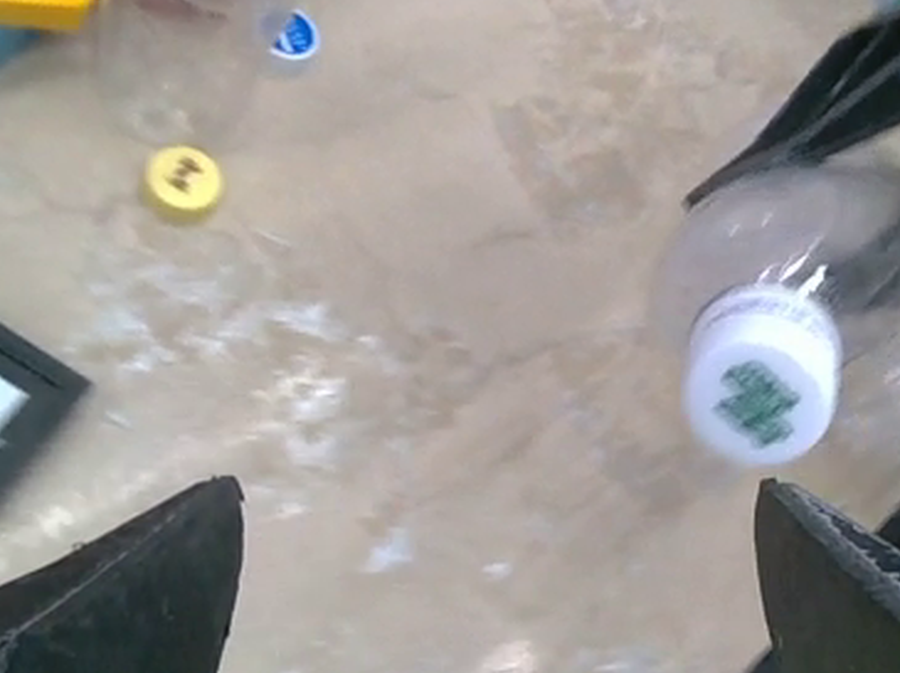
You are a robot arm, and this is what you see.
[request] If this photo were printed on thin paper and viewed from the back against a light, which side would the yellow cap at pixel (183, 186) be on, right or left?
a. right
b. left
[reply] a
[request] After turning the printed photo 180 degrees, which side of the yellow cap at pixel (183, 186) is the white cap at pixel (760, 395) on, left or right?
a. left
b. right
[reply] a
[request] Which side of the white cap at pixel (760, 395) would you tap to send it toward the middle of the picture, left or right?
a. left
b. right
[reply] b
